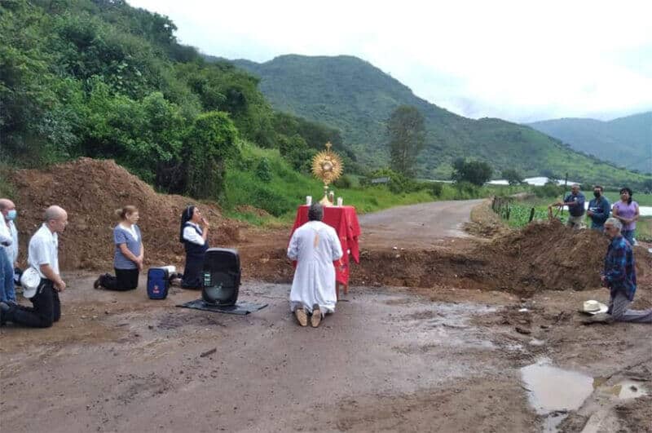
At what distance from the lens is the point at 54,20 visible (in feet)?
68.3

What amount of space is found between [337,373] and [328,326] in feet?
5.52

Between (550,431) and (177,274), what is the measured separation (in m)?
6.82

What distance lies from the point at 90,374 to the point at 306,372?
2107 millimetres

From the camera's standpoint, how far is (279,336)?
6.46m

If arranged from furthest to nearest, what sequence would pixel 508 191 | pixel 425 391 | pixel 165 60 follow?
pixel 508 191 → pixel 165 60 → pixel 425 391

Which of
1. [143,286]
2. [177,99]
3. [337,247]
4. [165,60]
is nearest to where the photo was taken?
[337,247]

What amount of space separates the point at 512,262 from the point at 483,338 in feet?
15.8

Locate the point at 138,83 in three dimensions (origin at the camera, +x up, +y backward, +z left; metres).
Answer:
(5.36, -20.83, 7.54)

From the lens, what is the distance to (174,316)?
707 cm

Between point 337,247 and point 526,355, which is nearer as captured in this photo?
point 526,355

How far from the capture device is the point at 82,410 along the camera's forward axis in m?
4.26

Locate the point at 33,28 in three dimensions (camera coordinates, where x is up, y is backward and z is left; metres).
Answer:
(5.56, -15.31, 8.66)

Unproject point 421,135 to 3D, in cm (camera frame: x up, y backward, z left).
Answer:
(969, -6203, -1150)

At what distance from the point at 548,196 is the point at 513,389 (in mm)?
58248

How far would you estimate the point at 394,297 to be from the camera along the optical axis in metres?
8.86

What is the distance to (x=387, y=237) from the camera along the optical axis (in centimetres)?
1689

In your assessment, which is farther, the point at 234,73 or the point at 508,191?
the point at 508,191

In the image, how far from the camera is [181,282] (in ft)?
29.0

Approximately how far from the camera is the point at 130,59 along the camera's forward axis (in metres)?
20.9

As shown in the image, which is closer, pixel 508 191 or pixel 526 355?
pixel 526 355

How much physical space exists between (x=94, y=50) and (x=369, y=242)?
13598 millimetres

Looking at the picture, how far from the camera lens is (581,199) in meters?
12.0
